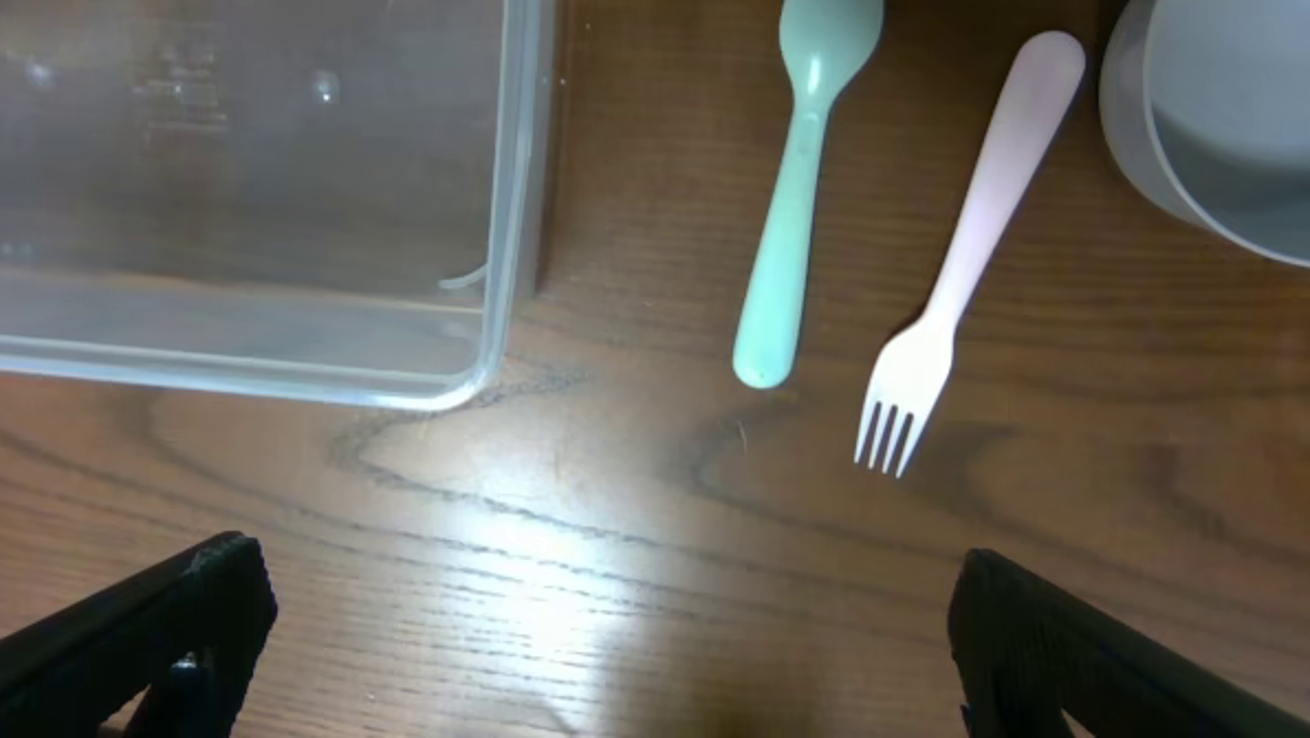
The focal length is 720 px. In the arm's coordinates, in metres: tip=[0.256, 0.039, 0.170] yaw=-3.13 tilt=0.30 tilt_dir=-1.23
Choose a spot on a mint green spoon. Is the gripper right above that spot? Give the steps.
Mint green spoon: at (833, 12)
Where the gripper would land: (647, 360)
Offset right in the picture ≈ 0.060 m
Offset up in the picture ≈ 0.122 m
Picture right, in the arm's axes = (cos(yaw), sin(yaw)) = (cos(-3.13), sin(-3.13)) = (-1.000, -0.012)
Picture up, in the arm's axes = (-sin(yaw), cos(yaw)) = (0.012, -1.000)
Move = offset right × picture right + offset up × picture up = 0.060 × (-1.000, -0.012) + 0.122 × (0.012, -1.000) = (-0.059, -0.123) m
Target = tip + move = (0.256, 0.039) + (-0.059, -0.123) = (0.197, -0.084) m
Distance to move = √((-0.059)² + (-0.123)²) = 0.136 m
Lined up (within 0.02 m)? 0.136 ≥ 0.02, so no
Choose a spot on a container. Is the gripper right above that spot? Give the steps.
Container: at (225, 124)
Where the gripper would land: (647, 360)
Offset right in the picture ≈ -0.165 m
Offset up in the picture ≈ 0.089 m
Picture right, in the arm's axes = (cos(yaw), sin(yaw)) = (cos(-3.13), sin(-3.13)) = (-1.000, -0.012)
Picture up, in the arm's axes = (-sin(yaw), cos(yaw)) = (0.012, -1.000)
Move = offset right × picture right + offset up × picture up = -0.165 × (-1.000, -0.012) + 0.089 × (0.012, -1.000) = (0.166, -0.087) m
Target = tip + move = (0.256, 0.039) + (0.166, -0.087) = (0.422, -0.048) m
Distance to move = √(0.166² + (-0.087)²) = 0.187 m
Lined up (within 0.02 m)? 0.187 ≥ 0.02, so no
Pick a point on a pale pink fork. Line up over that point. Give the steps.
Pale pink fork: at (905, 382)
Where the gripper would land: (647, 360)
Offset right in the picture ≈ 0.094 m
Offset up in the picture ≈ -0.005 m
Picture right, in the arm's axes = (cos(yaw), sin(yaw)) = (cos(-3.13), sin(-3.13)) = (-1.000, -0.012)
Picture up, in the arm's axes = (-sin(yaw), cos(yaw)) = (0.012, -1.000)
Move = offset right × picture right + offset up × picture up = 0.094 × (-1.000, -0.012) + (-0.005) × (0.012, -1.000) = (-0.094, 0.004) m
Target = tip + move = (0.256, 0.039) + (-0.094, 0.004) = (0.162, 0.043) m
Distance to move = √((-0.094)² + 0.004²) = 0.094 m
Lined up before the move (within 0.02 m)? 0.094 ≥ 0.02, so no
